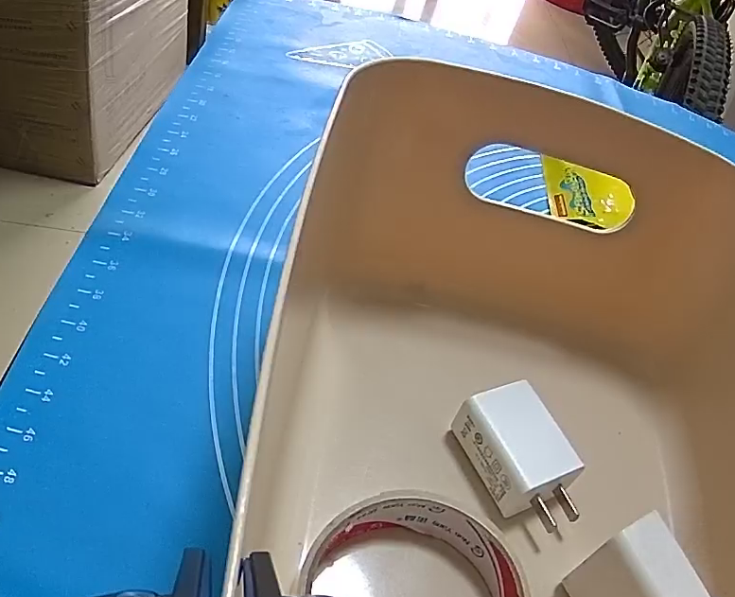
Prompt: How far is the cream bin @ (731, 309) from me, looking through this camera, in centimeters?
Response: 29.4 centimeters

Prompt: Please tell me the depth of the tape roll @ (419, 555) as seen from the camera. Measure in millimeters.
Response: 251 millimeters

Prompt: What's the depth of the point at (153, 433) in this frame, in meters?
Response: 0.265 meters

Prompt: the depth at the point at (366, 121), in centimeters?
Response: 27.3 centimeters

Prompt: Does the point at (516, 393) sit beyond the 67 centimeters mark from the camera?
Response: no

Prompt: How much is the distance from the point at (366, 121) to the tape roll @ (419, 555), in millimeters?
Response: 167 millimeters

